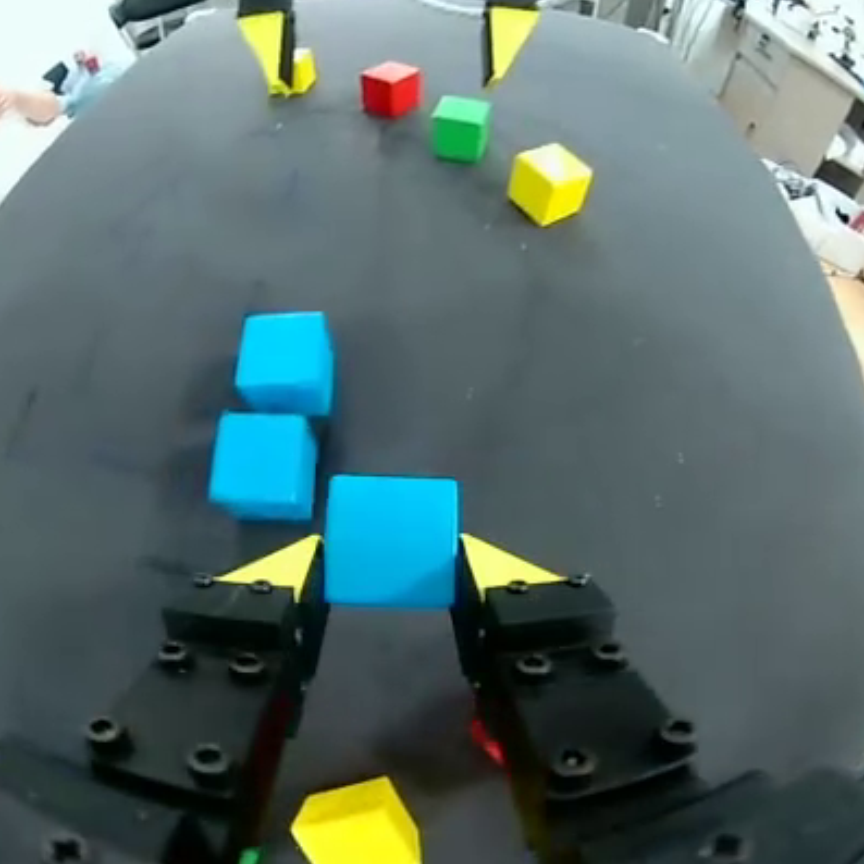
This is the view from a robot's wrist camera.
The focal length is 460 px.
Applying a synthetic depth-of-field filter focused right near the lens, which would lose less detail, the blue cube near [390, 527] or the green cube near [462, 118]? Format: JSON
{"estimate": "the blue cube"}
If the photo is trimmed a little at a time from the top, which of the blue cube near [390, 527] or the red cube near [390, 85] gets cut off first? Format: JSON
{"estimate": "the red cube"}
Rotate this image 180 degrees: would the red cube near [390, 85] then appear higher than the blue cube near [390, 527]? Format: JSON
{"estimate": "no"}
